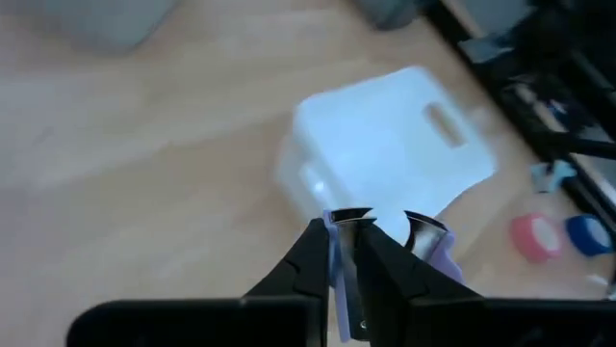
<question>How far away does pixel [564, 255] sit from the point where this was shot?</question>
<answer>The camera is 439 mm from pixel [564, 255].</answer>
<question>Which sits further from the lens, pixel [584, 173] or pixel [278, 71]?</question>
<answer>pixel [584, 173]</answer>
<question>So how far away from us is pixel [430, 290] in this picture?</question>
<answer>The depth is 61 mm.</answer>
